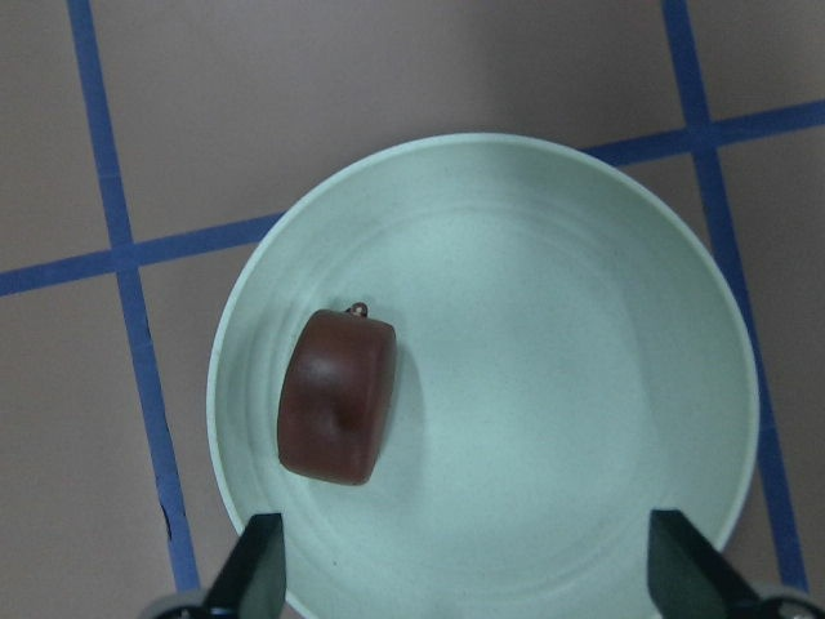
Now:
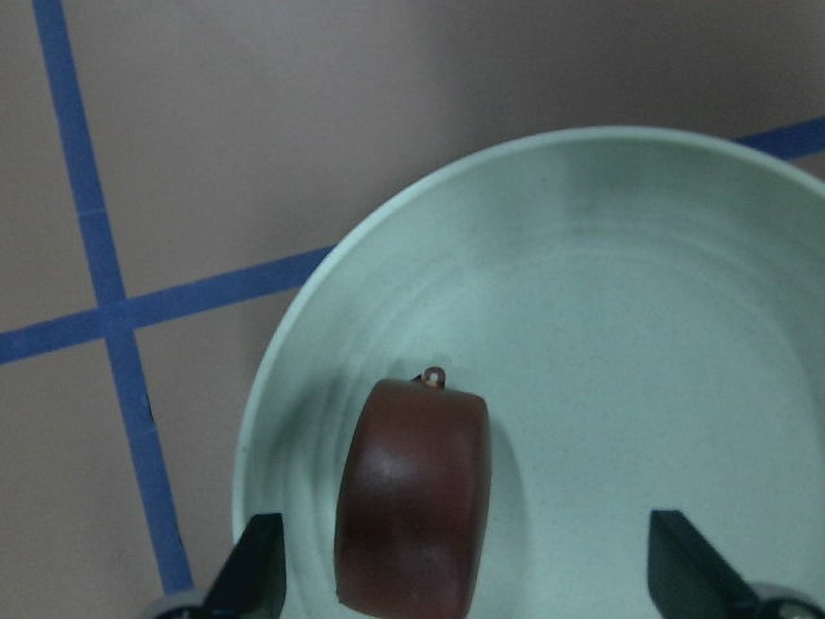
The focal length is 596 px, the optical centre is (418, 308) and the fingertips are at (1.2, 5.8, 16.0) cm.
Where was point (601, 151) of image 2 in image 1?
[486, 151]
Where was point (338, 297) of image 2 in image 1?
[290, 248]
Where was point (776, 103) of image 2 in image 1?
[622, 123]
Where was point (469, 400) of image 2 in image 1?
[381, 326]
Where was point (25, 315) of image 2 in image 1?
[54, 252]
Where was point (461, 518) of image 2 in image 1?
[366, 404]
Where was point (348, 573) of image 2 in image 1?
[285, 441]
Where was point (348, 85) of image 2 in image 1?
[308, 89]
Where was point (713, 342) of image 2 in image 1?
[567, 296]
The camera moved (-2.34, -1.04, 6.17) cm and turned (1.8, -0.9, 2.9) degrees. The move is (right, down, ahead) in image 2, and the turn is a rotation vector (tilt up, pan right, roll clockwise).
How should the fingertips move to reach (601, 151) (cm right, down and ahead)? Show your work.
Match in image 1: (486, 151)
Lens distortion: small
With the camera's turn undone = (486, 151) rotated by (-1.8, 0.9, -2.9) degrees = (487, 167)
Parallax in x = 487 - 601 = -114 px
Pixels from centre = 487 - 418 = 69 px
Depth = (focal length × move right - pixels from centre × move ahead) / parallax = (596 × (-2.34) - 69 × 6.17) / (-114) = (-1394.64 - 425.73) / (-114) = -1820.37 / (-114) = 16.0 cm
Right of the camera = (x - centre x) × depth / focal length = (601 - 418) × 16.0 / 596 = 4.9 cm
Down from the camera = (y - centre y) × depth / focal length = (151 - 308) × 16.0 / 596 = -4.2 cm
Offset = (right, down, depth) - fingertips = (4.9, -4.2, 16.0) - (1.2, 5.8, 16.0) = (3.7, -10.0, 0.0) cm
Between the fingers? no
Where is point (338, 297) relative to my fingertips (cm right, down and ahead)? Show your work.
Match in image 1: (290, 248)
Lens distortion: small
With the camera's turn undone = (290, 248) rotated by (-1.8, 0.9, -2.9) degrees = (298, 273)
Parallax in x = 298 - 338 = -40 px
Pixels from centre = 298 - 418 = -120 px
Depth = (focal length × move right - pixels from centre × move ahead) / parallax = (596 × (-2.34) - (-120) × 6.17) / (-40) = (-1394.64 - (-740.4)) / (-40) = -654.24 / (-40) = 16.4 cm
Right of the camera = (x - centre x) × depth / focal length = (338 - 418) × 16.4 / 596 = -2.2 cm
Down from the camera = (y - centre y) × depth / focal length = (297 - 308) × 16.4 / 596 = -0.3 cm
Offset = (right, down, depth) - fingertips = (-2.2, -0.3, 16.4) - (1.2, 5.8, 16.0) = (-3.4, -6.1, 0.4) cm
Between the fingers? no
